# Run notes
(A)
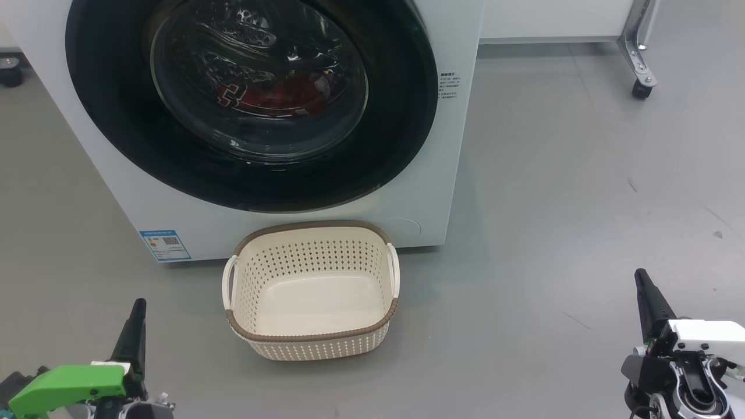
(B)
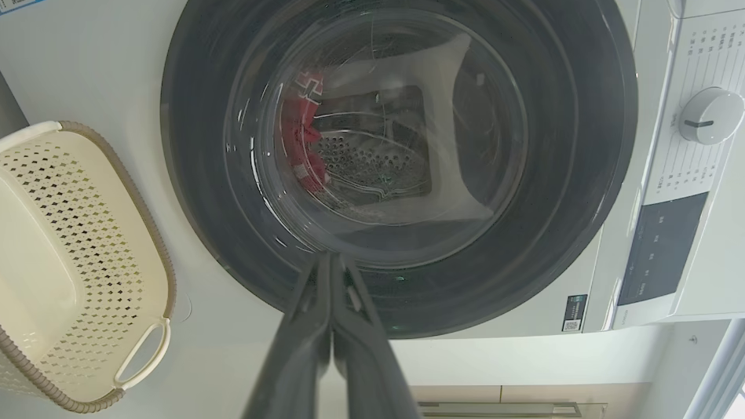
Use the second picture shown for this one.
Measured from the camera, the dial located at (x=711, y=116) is 34 cm away.
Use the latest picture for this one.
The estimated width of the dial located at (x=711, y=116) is 5 cm.
